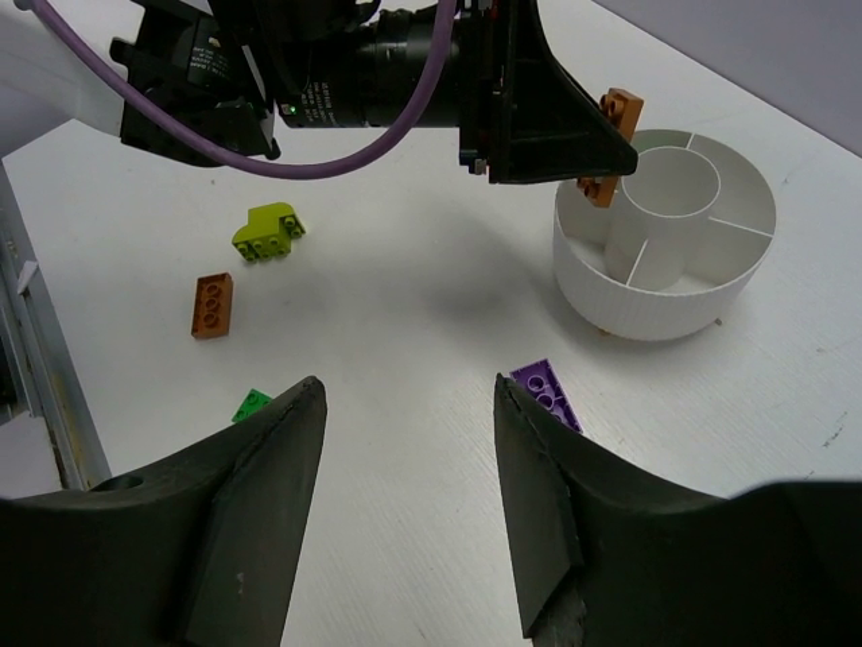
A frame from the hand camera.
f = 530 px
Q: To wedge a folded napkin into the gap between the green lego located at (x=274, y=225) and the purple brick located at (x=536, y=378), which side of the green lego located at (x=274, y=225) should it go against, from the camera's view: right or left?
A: right
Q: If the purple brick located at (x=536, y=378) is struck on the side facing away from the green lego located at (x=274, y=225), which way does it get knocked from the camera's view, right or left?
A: left
